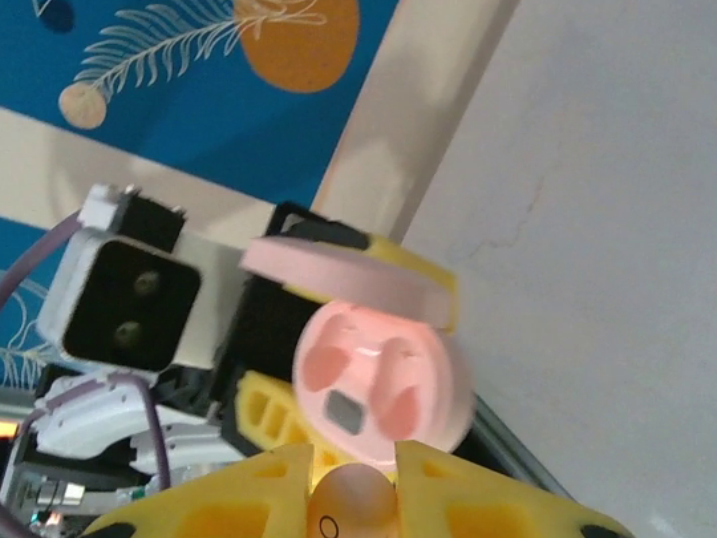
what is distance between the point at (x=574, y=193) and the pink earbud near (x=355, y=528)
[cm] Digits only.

49.3

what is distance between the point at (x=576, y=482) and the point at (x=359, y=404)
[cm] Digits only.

37.1

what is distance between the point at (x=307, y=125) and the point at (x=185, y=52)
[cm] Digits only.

17.3

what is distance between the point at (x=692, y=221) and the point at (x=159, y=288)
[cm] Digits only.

40.2

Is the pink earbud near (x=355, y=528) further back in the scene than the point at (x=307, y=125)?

No

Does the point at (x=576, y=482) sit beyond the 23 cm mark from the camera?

Yes

